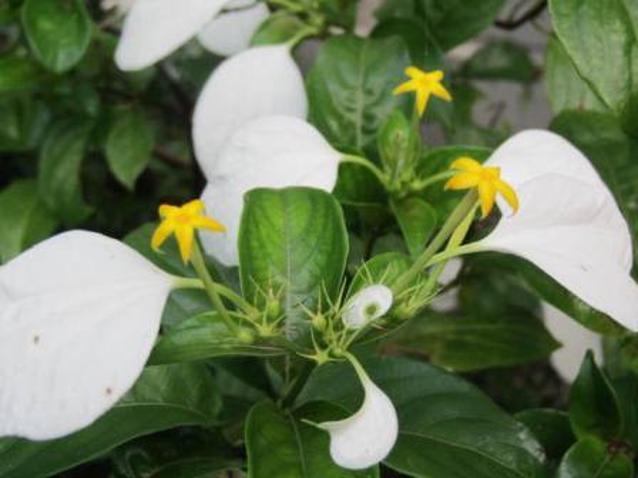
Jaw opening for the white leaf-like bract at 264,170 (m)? Roughly 0.027 m
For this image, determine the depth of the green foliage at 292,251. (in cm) Roughly 31.1 cm
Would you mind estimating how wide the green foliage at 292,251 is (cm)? Roughly 2.4 cm
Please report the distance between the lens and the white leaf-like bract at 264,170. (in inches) Roughly 13.1 in
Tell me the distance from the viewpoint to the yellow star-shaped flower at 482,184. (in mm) Roughly 284 mm
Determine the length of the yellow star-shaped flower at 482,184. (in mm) Roughly 16 mm
